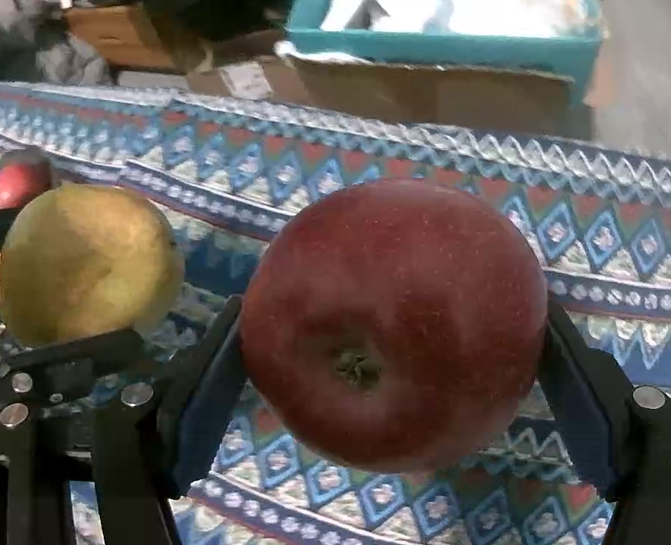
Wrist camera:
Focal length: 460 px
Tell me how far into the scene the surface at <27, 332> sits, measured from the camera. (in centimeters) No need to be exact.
14 centimeters.

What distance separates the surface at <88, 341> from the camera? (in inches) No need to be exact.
5 inches.

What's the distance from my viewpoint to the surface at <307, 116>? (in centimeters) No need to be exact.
36 centimeters.

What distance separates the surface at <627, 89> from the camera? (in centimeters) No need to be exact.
72 centimeters.

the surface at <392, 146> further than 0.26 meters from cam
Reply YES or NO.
YES.

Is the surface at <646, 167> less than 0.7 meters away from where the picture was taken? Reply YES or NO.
YES.

